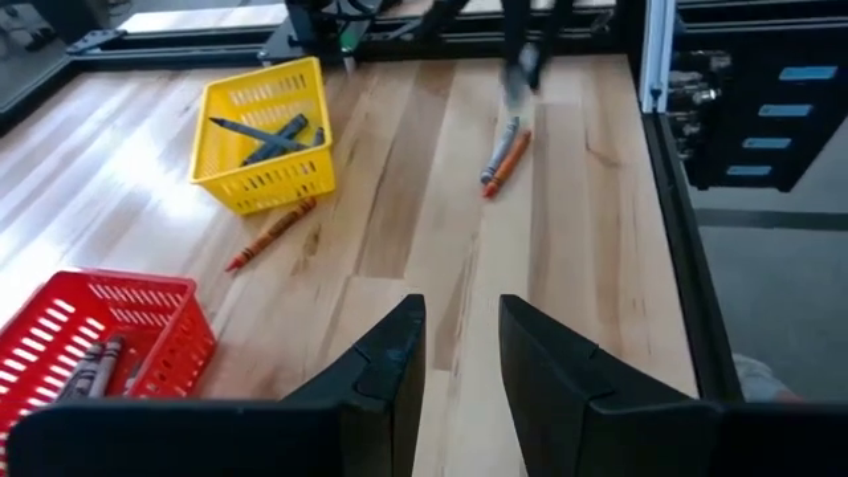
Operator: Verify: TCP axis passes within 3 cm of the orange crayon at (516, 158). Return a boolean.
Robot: false
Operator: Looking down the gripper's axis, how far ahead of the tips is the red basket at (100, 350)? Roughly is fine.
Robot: Approximately 16 cm.
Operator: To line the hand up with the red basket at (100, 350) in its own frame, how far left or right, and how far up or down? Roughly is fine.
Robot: Shift 24 cm to the left and 12 cm down.
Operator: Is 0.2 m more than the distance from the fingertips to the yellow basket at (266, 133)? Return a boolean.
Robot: false
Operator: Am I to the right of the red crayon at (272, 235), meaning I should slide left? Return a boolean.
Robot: true
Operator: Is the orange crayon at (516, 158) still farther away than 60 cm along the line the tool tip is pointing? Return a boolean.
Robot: false
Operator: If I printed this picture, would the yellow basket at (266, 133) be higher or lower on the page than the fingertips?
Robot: In the picture, the yellow basket at (266, 133) appears higher than the fingertips.
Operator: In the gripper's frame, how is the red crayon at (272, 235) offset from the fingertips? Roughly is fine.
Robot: The fingertips will meet the red crayon at (272, 235) after a gripper-frame move of 14 cm to the left, 6 cm down and 24 cm forward.
